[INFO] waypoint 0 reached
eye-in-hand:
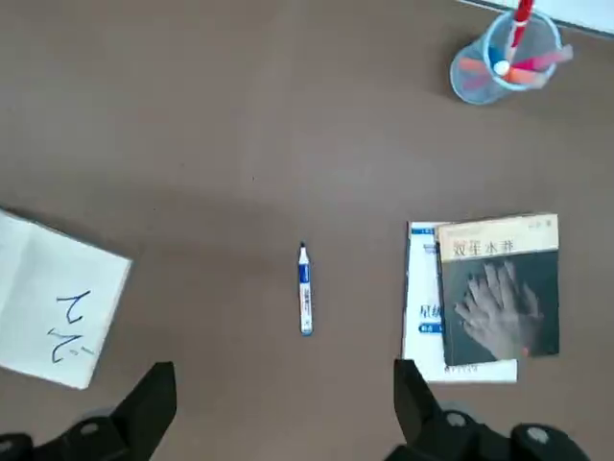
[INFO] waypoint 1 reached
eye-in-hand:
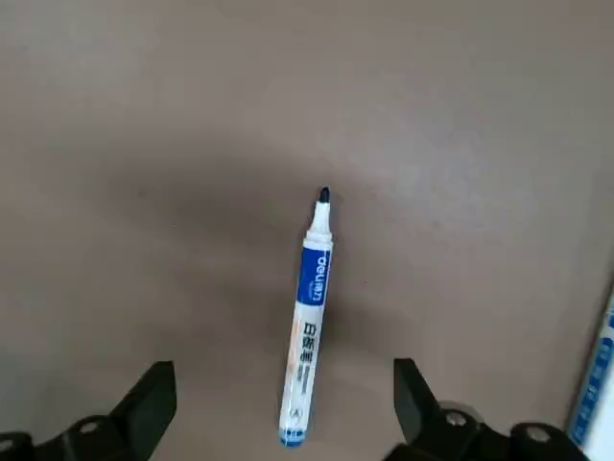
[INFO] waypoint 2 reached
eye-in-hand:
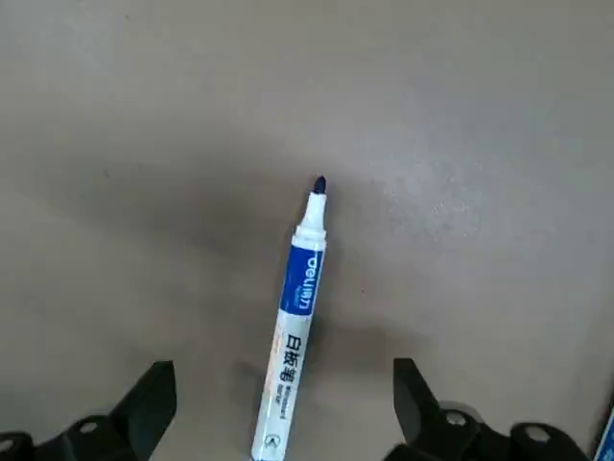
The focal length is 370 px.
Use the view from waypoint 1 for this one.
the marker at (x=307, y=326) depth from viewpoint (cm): 18.8
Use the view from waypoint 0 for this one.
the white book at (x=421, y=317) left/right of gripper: right
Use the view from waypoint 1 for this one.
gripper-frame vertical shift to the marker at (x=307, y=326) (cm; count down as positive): -0.4
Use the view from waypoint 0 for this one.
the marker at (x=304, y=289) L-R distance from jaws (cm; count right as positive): 0.2
